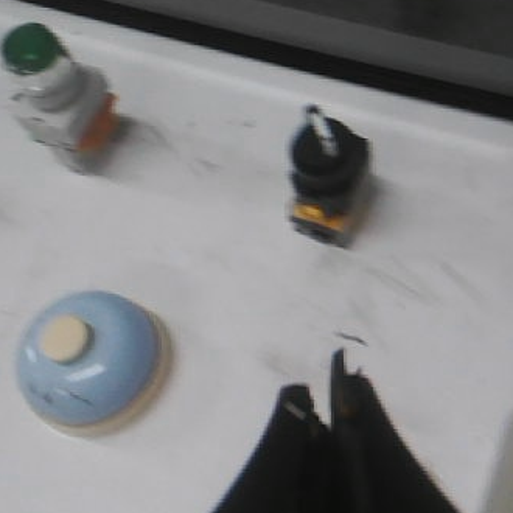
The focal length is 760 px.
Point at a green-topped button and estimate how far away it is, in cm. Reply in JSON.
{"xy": [30, 48], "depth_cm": 32.5}
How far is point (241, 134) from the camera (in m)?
0.394
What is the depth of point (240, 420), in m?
0.327
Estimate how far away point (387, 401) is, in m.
0.325
